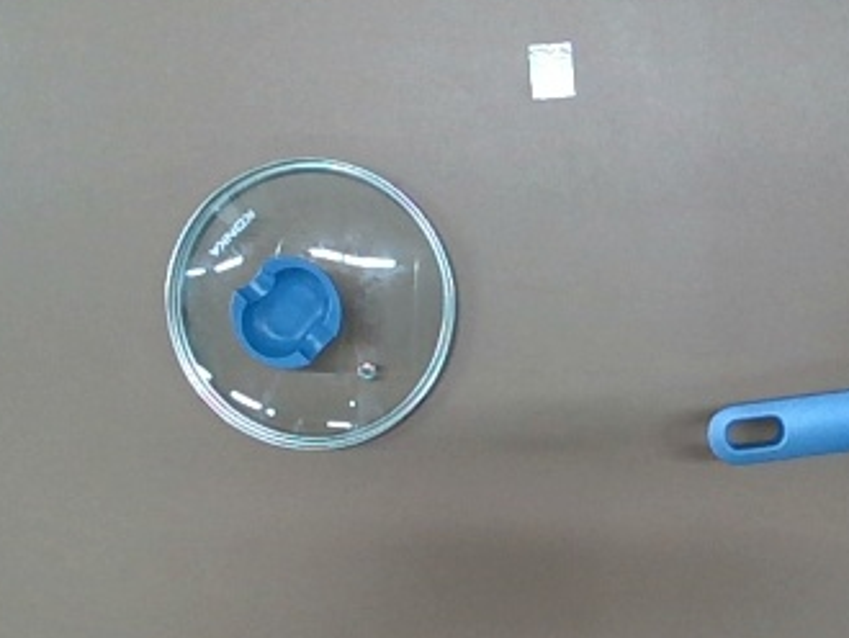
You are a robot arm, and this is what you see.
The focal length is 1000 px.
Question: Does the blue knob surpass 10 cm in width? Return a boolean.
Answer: false

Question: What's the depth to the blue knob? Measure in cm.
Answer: The blue knob sits about 53.2 cm away.

